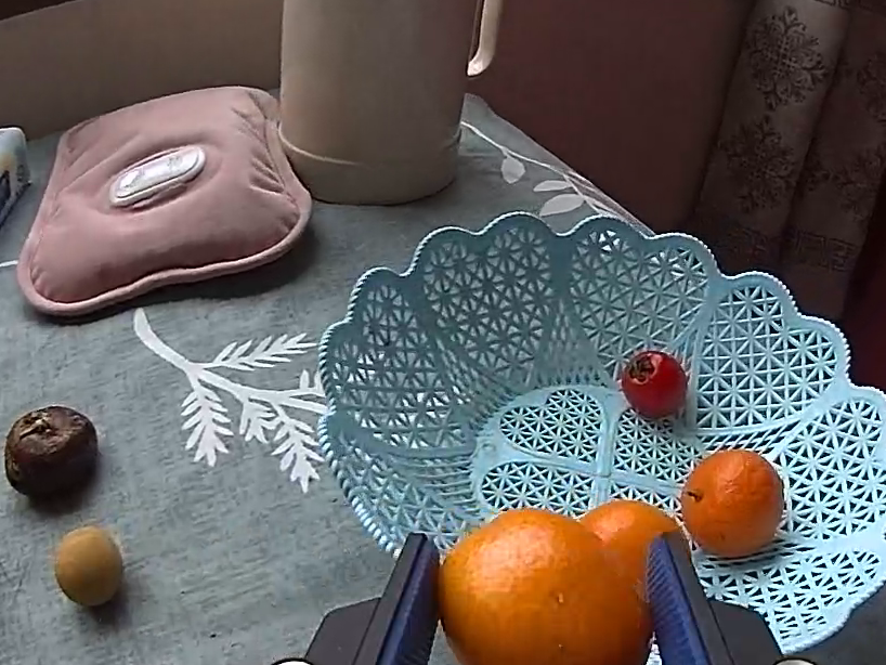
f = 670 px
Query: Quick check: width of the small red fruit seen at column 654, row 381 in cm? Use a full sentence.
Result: The small red fruit seen at column 654, row 381 measures 3.0 cm across.
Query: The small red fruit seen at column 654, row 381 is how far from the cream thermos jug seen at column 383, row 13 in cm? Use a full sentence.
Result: Measured point to point, the cream thermos jug seen at column 383, row 13 and the small red fruit seen at column 654, row 381 are 25.2 cm apart.
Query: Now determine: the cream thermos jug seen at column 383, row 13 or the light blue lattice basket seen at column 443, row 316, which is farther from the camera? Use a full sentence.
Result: Between the cream thermos jug seen at column 383, row 13 and the light blue lattice basket seen at column 443, row 316, the greater distance from the camera belongs to the cream thermos jug.
